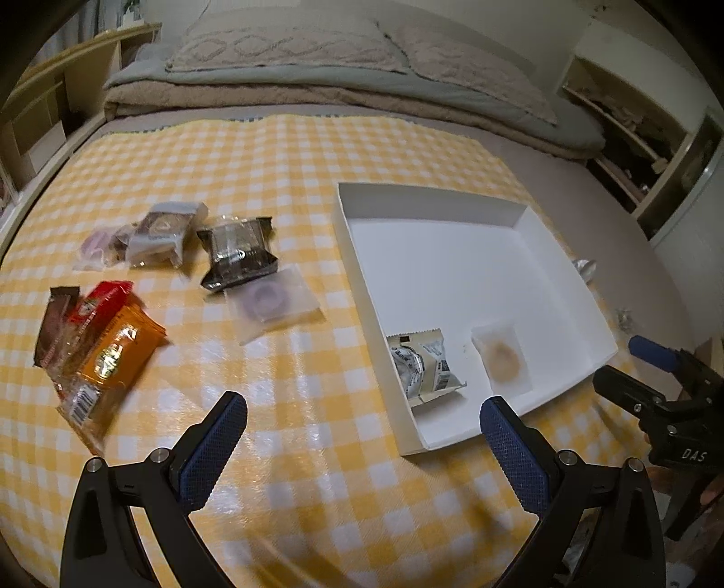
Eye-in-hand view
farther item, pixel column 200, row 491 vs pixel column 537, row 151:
pixel column 537, row 151
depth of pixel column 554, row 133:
88.8 centimetres
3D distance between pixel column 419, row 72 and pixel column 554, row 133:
70.0 centimetres
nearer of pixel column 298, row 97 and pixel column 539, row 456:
pixel column 539, row 456
